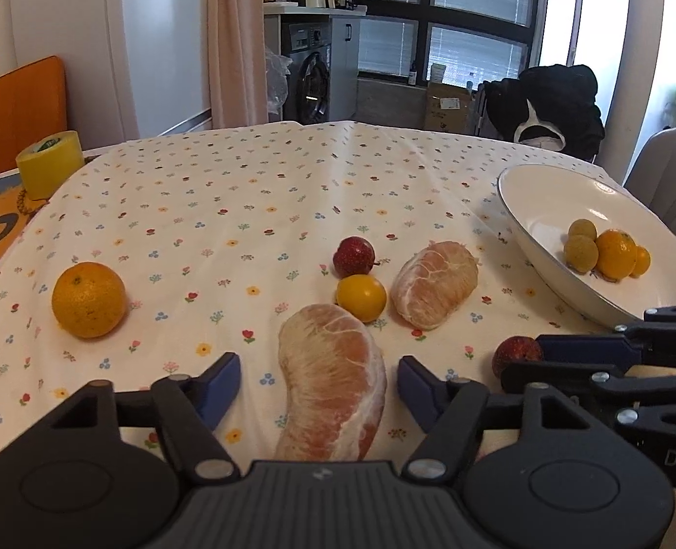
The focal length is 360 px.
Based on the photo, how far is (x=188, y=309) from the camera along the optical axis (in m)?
0.187

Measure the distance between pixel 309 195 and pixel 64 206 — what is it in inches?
8.36

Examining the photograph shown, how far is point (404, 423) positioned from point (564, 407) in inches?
3.21

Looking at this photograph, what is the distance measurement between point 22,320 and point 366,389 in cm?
21.2

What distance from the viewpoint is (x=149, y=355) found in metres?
0.162

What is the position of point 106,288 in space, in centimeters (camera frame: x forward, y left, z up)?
(16.0, 11.9, -0.7)

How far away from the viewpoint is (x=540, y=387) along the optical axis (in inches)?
3.49

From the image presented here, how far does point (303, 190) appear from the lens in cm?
28.5

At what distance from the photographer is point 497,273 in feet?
0.744

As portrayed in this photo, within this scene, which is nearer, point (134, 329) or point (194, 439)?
point (194, 439)

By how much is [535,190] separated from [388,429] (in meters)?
0.244

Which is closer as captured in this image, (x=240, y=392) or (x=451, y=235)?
(x=240, y=392)

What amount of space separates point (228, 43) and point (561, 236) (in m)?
1.073

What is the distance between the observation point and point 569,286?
0.179 m

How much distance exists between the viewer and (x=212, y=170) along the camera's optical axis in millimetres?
319

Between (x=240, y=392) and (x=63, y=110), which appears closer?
(x=240, y=392)

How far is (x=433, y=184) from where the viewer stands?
0.312 m

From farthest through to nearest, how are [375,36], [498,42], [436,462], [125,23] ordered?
[375,36] > [498,42] > [125,23] > [436,462]

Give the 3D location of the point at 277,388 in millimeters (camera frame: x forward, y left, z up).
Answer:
(155, 27, -51)

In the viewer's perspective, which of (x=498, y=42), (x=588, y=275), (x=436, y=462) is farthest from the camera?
(x=498, y=42)

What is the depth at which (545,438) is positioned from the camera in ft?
0.206

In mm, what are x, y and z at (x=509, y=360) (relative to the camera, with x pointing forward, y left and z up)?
(144, -76, -37)

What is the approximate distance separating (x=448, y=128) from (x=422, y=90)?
38.7cm
